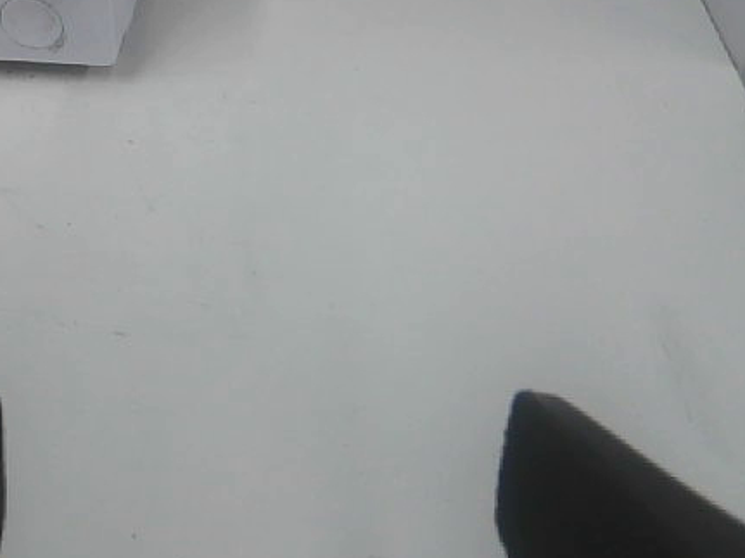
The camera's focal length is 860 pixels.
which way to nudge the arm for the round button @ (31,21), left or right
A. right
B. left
B. left
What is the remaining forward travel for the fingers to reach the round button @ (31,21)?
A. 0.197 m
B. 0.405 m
B. 0.405 m
